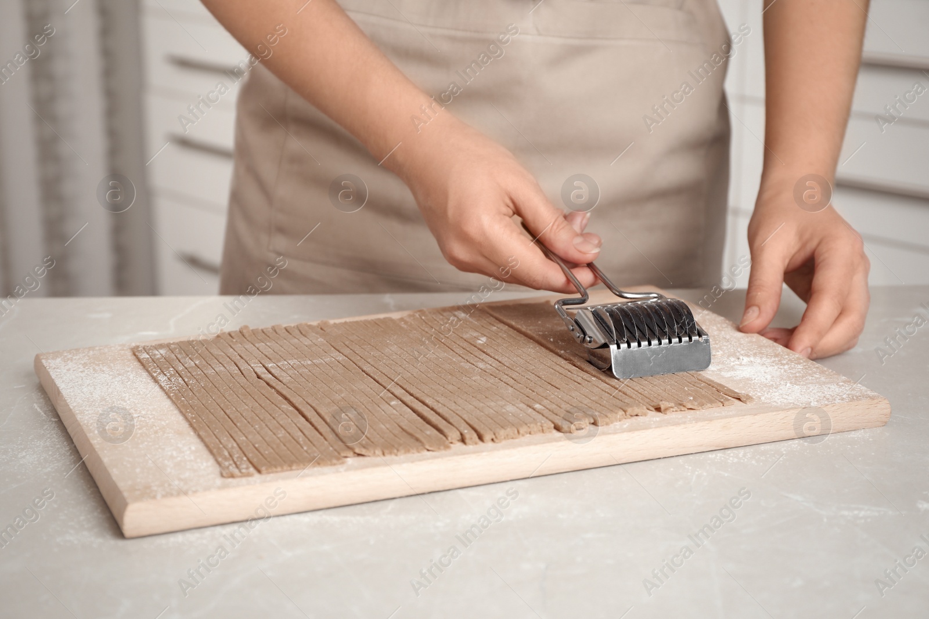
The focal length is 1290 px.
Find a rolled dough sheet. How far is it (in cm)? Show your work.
Position in the image: (398, 386)
Edge pixels: (165, 391), (746, 395)
Size in the image = √((746 − 165)² + (395 − 391)²) = 581 px
Real size ≈ 35.8 cm
Depth = focal length × real size ÷ size in the image = 1290 × 35.8 ÷ 581 = 79.5 cm
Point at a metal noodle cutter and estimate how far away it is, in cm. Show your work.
Position in the image: (634, 329)
Edge pixels: (560, 300), (708, 361)
Size in the image = √((708 − 560)² + (361 − 300)²) = 160 px
Real size ≈ 10.2 cm
Depth = focal length × real size ÷ size in the image = 1290 × 10.2 ÷ 160 = 82.2 cm
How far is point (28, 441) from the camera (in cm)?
76.6
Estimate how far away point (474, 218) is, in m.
0.88
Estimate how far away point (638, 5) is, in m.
1.11
